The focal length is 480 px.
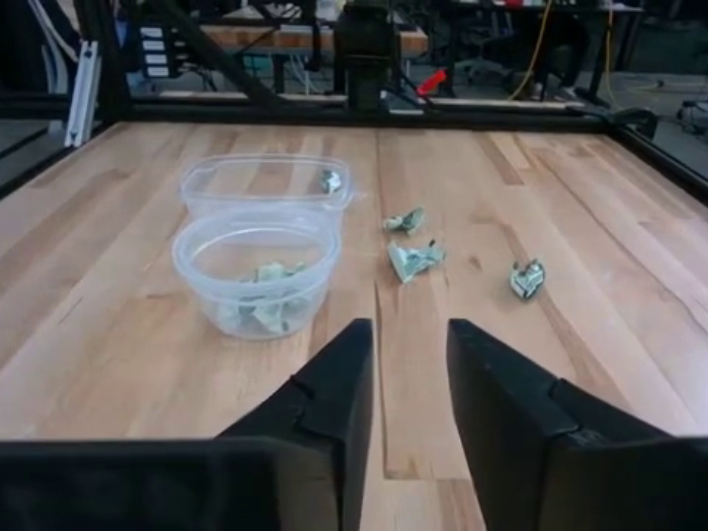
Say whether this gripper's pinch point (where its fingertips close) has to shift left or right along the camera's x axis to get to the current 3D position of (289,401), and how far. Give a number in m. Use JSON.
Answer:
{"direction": "left", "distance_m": 0.024}

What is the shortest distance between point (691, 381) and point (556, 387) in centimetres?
27.5

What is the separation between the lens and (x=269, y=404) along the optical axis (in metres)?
0.07

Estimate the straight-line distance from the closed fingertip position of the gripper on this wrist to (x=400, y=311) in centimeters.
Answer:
22.6

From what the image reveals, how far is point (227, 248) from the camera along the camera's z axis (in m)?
0.39

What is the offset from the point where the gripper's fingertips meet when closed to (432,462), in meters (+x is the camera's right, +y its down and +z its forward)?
(0.024, 0.079, 0.125)

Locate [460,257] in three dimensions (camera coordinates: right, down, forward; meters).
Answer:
(0.090, -0.007, 0.396)

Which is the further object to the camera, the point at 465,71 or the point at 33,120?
the point at 465,71

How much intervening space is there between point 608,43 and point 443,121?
3.51 m

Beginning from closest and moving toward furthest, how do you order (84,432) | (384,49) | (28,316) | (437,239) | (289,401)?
(289,401), (84,432), (28,316), (437,239), (384,49)

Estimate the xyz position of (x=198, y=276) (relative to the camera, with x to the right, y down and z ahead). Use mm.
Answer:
(-89, 6, 278)

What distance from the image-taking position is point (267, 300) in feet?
0.94

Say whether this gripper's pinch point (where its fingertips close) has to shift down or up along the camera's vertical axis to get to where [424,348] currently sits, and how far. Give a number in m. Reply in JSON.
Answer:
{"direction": "down", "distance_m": 0.035}

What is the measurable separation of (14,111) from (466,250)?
2.236 feet

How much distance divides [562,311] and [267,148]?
423 millimetres

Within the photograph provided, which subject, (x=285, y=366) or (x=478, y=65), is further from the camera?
(x=478, y=65)

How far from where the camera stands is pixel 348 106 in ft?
2.30

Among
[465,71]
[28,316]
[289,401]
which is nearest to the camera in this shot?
[289,401]

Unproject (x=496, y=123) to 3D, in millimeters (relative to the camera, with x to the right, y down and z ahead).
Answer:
(211, -210, 694)

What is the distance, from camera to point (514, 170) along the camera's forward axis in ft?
1.86

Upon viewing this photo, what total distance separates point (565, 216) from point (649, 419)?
25.4 cm

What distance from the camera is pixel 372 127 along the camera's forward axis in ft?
2.28

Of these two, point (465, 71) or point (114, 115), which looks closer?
point (114, 115)

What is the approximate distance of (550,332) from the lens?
316mm

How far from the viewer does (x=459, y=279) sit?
36.8 cm

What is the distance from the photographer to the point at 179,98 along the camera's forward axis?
734 mm

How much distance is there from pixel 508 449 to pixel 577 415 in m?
0.01
